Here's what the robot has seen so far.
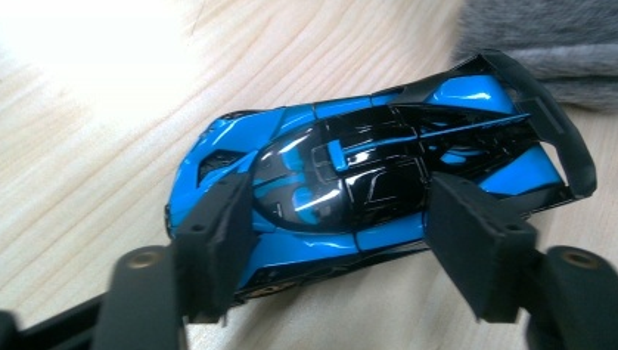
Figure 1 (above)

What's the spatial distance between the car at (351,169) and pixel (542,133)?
7.8 centimeters.
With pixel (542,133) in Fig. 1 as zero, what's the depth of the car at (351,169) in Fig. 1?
-2.3 centimeters.
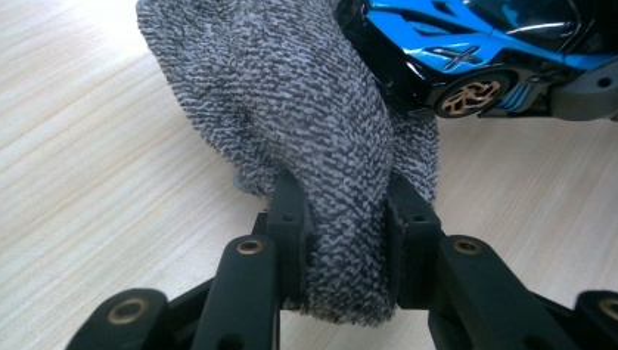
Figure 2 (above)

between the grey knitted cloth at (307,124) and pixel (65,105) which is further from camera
Pixel (65,105).
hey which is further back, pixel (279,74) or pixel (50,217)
Pixel (50,217).
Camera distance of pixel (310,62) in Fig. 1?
16.9 centimeters.
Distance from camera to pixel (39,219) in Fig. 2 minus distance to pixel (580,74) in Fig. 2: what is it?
5.1 centimeters.
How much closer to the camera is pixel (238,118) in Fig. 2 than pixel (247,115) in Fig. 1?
2.9 centimeters.
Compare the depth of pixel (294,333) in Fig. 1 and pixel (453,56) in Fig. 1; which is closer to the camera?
Pixel (294,333) in Fig. 1.
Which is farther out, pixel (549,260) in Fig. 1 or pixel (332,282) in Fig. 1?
Pixel (332,282) in Fig. 1.
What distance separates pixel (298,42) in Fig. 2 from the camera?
8.0 centimeters.
